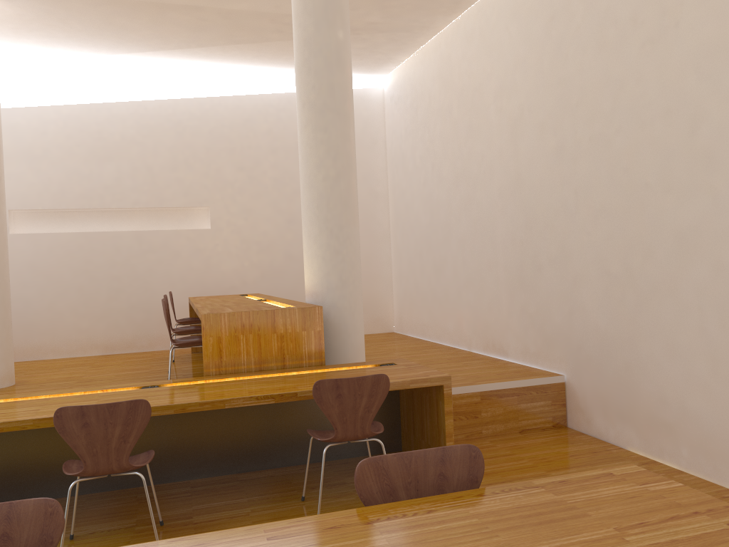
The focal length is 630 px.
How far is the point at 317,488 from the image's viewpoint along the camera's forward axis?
353 cm

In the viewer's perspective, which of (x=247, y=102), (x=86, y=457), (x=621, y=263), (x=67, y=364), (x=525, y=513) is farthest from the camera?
(x=247, y=102)

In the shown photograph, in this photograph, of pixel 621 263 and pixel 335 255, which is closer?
pixel 621 263

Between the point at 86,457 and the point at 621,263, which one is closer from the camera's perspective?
the point at 86,457

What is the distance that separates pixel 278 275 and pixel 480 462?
236 inches

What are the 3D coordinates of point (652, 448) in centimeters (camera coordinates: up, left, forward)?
(-104, -172, 376)

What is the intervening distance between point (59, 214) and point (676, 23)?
6390 mm

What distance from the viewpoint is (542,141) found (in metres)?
4.71

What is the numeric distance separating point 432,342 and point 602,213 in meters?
3.04

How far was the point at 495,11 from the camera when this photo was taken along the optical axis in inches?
208

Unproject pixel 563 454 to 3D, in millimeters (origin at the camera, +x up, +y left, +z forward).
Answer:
(-1126, -1237, 3924)

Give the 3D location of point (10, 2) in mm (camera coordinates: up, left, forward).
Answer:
(2322, 3036, 5411)

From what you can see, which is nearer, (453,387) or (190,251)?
(453,387)

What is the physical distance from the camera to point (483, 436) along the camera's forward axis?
14.3 feet

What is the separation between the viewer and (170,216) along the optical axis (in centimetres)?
750

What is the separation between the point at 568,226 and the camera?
14.6 feet

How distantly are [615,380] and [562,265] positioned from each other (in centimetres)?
91

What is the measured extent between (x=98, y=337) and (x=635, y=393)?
5.62 meters

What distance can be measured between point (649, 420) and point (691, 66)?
2.02 metres

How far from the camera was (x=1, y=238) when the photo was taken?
205 inches

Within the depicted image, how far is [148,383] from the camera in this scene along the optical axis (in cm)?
367

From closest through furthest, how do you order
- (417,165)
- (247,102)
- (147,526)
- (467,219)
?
1. (147,526)
2. (467,219)
3. (417,165)
4. (247,102)

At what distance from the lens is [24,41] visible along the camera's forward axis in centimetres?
627
